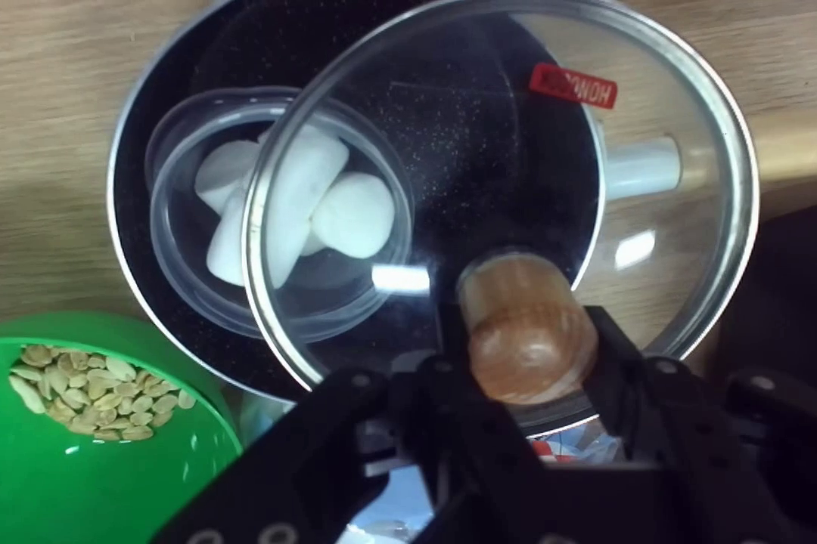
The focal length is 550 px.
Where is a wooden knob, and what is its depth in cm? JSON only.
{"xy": [532, 344], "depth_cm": 14.7}
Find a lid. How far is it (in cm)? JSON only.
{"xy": [556, 118], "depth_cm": 17.6}
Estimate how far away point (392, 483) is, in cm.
27.8
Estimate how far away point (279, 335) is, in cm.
18.4
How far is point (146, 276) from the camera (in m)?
0.194
